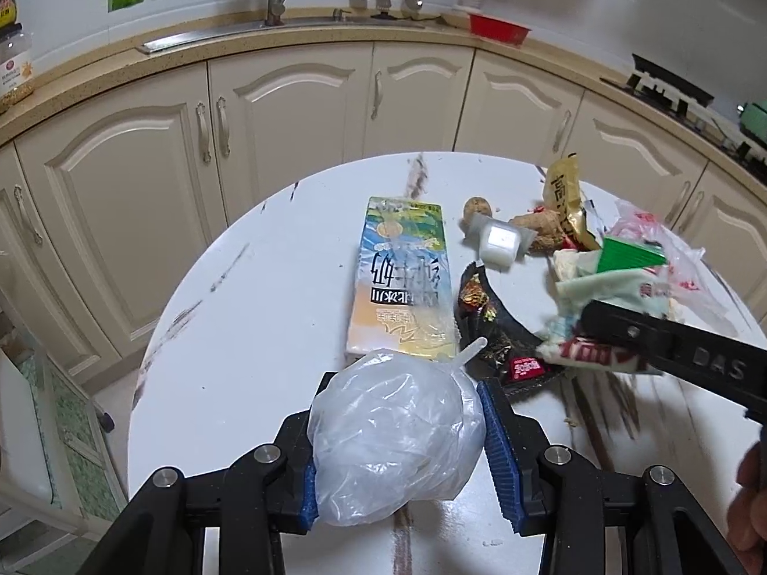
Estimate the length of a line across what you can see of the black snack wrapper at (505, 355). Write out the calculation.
Actual size ~ 7.2 cm
Edges: (458, 296), (533, 391)
Size in the image = sqrt((533 - 458)**2 + (391 - 296)**2) = 121 px
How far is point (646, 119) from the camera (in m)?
0.777
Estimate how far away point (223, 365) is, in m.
0.195
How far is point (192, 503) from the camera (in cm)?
6.4
